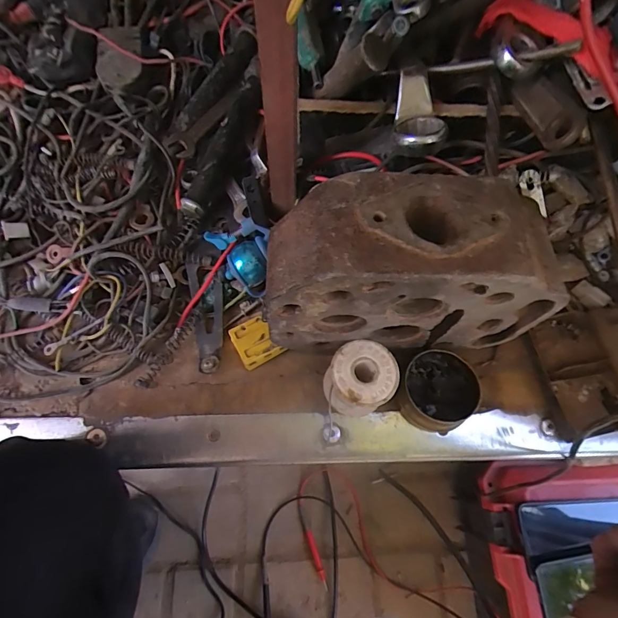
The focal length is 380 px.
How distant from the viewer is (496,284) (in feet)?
0.758

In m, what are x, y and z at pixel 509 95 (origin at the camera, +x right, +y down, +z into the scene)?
(0.179, -0.191, 0.344)

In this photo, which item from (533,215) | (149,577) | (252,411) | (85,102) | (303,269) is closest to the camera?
(303,269)

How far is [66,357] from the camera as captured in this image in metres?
0.346

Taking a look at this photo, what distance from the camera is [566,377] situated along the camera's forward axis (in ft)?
1.145

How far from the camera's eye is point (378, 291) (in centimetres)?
23.8

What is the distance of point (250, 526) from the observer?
0.589m

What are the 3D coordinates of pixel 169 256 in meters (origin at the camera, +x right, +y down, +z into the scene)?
(-0.132, -0.049, 0.363)

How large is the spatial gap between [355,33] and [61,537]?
453 millimetres

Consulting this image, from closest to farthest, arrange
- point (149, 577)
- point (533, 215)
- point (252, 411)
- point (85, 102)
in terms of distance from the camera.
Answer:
1. point (533, 215)
2. point (252, 411)
3. point (85, 102)
4. point (149, 577)

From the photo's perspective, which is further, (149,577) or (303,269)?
(149,577)

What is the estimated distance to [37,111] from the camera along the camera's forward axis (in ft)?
1.314

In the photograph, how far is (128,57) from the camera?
38.2 centimetres

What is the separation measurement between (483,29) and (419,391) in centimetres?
31.8

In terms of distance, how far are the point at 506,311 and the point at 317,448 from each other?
191 millimetres

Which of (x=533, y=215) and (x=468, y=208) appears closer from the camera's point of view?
(x=468, y=208)

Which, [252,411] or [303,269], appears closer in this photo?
[303,269]

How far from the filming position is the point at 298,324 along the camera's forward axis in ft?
0.936

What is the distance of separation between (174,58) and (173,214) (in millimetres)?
169

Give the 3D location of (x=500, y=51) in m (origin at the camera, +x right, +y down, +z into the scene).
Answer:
(0.153, -0.205, 0.305)

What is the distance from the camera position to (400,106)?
32.9cm

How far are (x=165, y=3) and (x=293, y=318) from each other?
44.4 centimetres

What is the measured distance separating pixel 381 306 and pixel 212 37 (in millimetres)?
377
